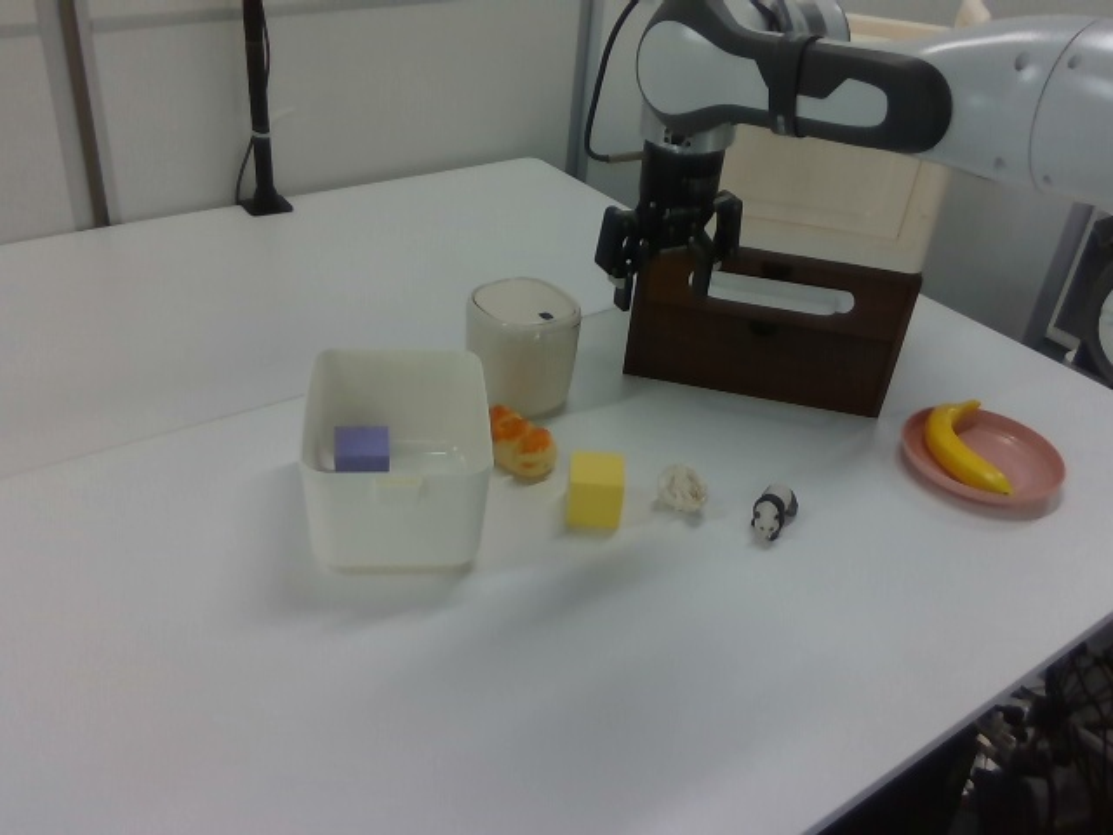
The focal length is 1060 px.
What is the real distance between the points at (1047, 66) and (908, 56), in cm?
8.2
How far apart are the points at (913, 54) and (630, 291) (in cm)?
39.8
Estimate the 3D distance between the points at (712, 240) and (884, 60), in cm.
35.9
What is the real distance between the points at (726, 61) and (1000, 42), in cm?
18.1
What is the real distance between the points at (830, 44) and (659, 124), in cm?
23.6
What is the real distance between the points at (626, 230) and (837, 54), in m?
0.31
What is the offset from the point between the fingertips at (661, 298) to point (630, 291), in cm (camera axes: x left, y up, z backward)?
3.4, 0.2, 3.9
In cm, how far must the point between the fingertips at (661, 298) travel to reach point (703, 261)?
5.5
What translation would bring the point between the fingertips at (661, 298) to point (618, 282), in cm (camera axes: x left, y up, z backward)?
4.6, 1.1, 3.7
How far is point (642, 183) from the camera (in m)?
0.98
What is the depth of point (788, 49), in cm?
71.2
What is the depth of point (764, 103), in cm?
73.6
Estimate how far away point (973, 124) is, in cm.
66.2
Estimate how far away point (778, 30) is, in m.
0.78
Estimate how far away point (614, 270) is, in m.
0.99
